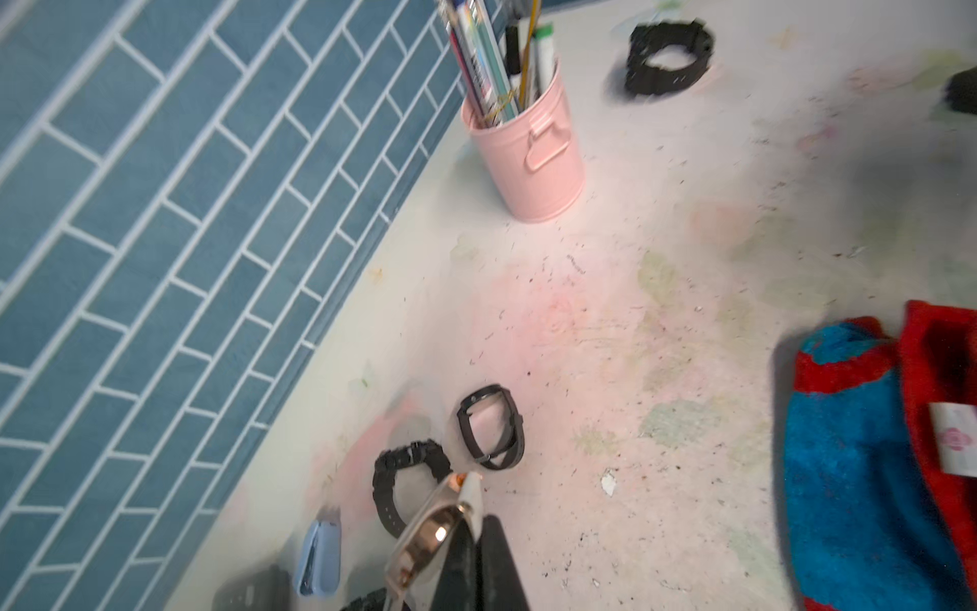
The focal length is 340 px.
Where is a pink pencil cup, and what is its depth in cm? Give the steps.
Pixel: (530, 151)
Opposite edges: (487, 166), (573, 133)
Apparent size = sqrt((573 - 487)^2 + (166 - 133)^2) = 92 px
True size: about 8.2 cm
Distance = focal length * true size / apparent size = 340 * 8.2 / 92 = 30.3 cm
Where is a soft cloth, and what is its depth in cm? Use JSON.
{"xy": [873, 556], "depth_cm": 17.9}
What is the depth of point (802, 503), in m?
0.198
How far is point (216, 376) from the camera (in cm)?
40.4
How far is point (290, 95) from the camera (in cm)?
39.7
